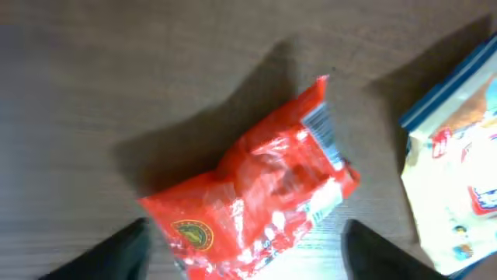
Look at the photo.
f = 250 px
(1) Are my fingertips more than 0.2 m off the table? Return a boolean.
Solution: False
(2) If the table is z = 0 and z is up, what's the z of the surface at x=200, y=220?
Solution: 0.032 m
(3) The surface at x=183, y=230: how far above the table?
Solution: 0.028 m
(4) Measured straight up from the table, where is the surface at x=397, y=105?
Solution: 0.000 m
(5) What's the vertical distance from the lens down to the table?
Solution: 0.171 m
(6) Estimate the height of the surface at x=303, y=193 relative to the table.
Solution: 0.036 m
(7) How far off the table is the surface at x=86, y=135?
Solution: 0.000 m
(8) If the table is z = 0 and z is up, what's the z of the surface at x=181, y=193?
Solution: 0.022 m
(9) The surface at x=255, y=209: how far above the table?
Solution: 0.035 m
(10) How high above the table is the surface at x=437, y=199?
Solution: 0.018 m
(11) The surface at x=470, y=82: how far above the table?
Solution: 0.032 m
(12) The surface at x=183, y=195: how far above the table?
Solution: 0.023 m
